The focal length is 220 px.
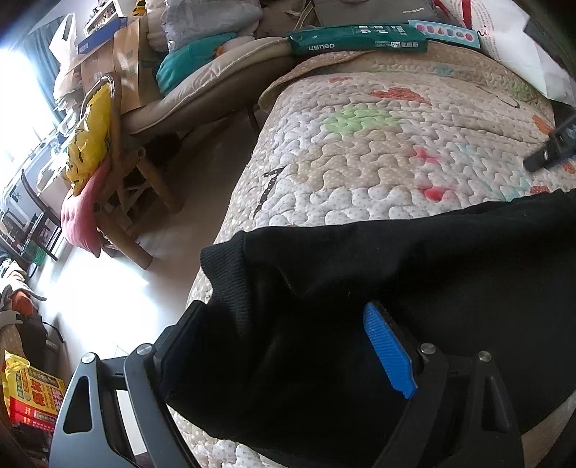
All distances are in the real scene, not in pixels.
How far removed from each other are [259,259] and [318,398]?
7.9 cm

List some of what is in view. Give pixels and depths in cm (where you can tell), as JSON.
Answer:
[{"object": "ribbed cuff", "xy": [229, 278], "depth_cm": 11.1}, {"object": "pink cushion", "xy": [81, 215]}, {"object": "yellow plastic bag", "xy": [90, 140]}]

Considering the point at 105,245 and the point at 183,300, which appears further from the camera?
the point at 105,245

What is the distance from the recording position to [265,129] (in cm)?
31.8

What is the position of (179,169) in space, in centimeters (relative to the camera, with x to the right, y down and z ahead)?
(-54.2, -36.9, 98.7)

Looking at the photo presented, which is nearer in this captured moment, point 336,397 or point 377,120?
point 336,397

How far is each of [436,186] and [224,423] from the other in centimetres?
21.8

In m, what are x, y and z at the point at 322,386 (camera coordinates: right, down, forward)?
(0.018, 0.074, 0.094)

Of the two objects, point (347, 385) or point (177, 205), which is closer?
point (347, 385)

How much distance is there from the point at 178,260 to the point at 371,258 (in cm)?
66.1

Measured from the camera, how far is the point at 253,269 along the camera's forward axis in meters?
0.110

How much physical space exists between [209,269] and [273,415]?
8.6cm

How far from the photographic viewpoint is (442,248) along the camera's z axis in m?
0.101

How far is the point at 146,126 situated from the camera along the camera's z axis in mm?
482

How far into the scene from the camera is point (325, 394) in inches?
3.59

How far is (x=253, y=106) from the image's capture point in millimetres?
569

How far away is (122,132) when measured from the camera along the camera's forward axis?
490 mm

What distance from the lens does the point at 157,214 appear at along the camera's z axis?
82.3 cm
